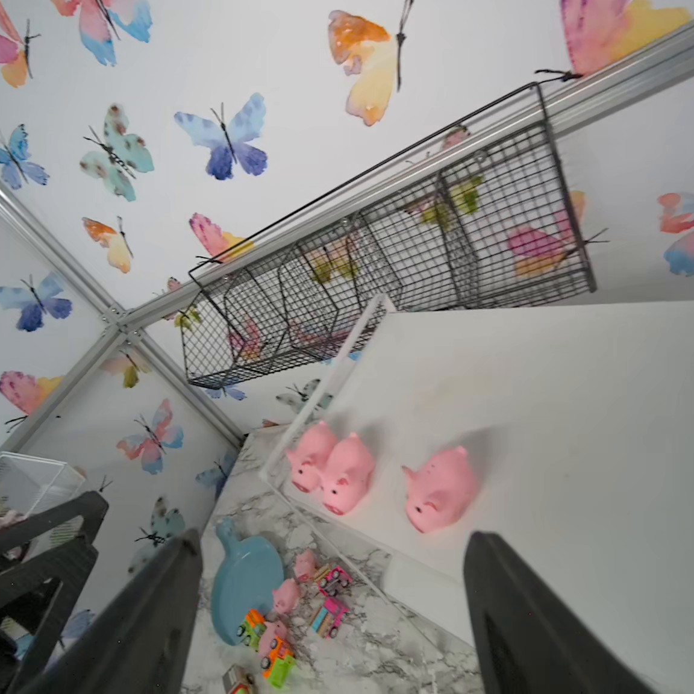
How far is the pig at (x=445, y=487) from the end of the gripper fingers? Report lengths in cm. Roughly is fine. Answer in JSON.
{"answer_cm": 15}
